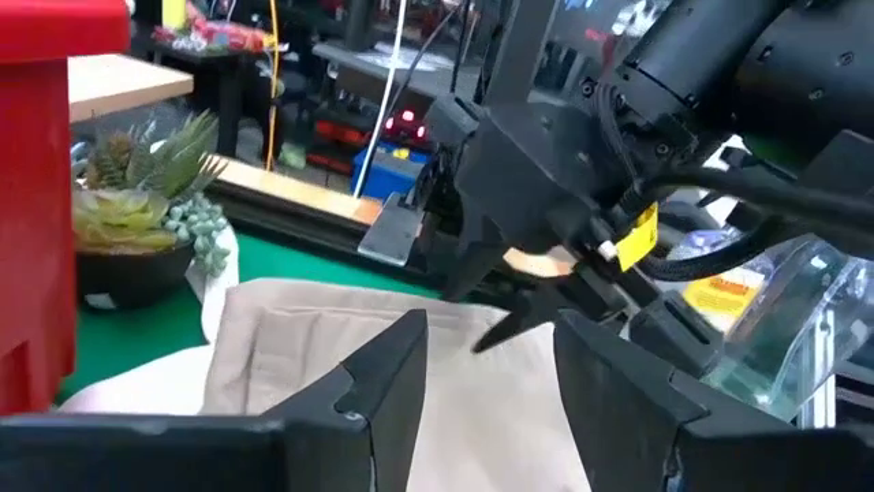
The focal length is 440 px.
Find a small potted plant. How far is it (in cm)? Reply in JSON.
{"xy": [150, 226], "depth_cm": 29.8}
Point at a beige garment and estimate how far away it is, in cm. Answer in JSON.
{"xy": [496, 439], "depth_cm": 24.1}
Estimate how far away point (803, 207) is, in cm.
13.0
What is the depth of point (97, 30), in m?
0.152
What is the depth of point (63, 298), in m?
0.216
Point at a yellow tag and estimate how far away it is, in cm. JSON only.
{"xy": [635, 246], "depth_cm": 18.9}
